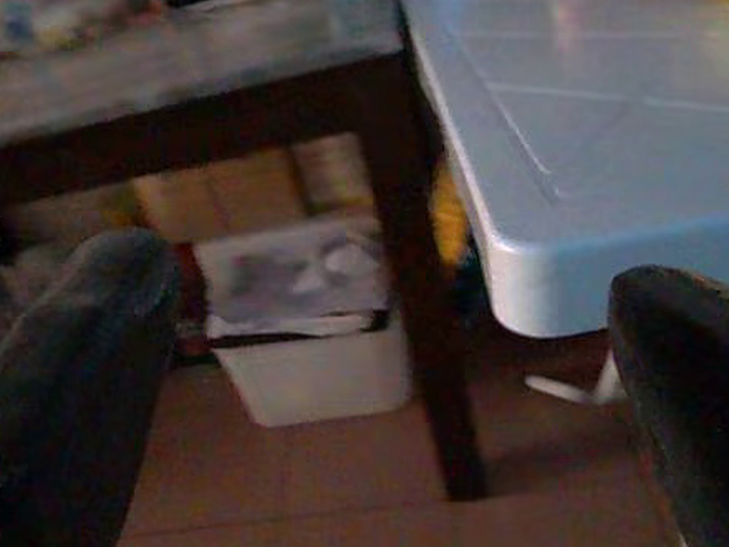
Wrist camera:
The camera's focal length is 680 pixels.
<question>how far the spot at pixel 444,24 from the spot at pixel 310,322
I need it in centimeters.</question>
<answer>57.4 cm</answer>
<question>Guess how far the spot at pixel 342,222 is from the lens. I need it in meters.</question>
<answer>1.231 m</answer>
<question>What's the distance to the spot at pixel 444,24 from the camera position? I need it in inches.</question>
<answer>23.8 in</answer>
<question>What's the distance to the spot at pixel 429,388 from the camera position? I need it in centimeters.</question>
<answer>90.4 cm</answer>
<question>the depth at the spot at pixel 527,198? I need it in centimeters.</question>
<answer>29.6 cm</answer>
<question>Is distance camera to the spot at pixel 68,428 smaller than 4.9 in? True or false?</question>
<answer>True</answer>
